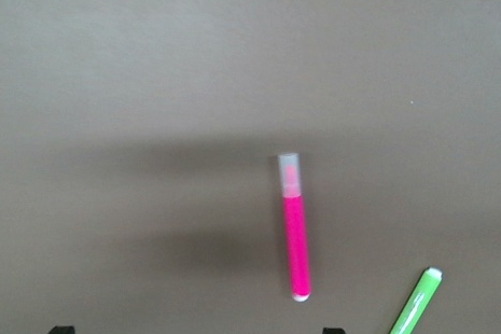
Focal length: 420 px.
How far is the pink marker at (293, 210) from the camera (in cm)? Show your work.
Real size ≈ 13.6 cm
Edges: (288, 153), (302, 301)
Size in the image = √((302 − 288)² + (301 − 153)²) = 149 px
Depth = focal length × real size ÷ size in the image = 420 × 13.6 ÷ 149 = 38.3 cm
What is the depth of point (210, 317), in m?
0.380
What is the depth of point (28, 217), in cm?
34.1
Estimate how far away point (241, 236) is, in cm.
36.4
